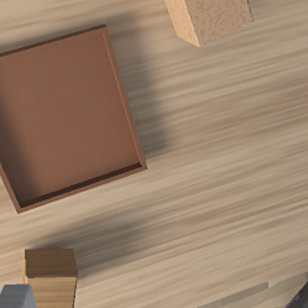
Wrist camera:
> which is deeper the tray located at (53, 116) or the surface at (195, 205)
The surface at (195, 205)
> Which object, the surface at (25, 5) or the surface at (271, 66), has more distance to the camera?
The surface at (271, 66)
> Along the viewing direction, how far away is the cube located at (51, 278)? Use mm.
295 millimetres
> Checking: how far is the surface at (37, 223) from my camera right now? Use mm.
313 millimetres
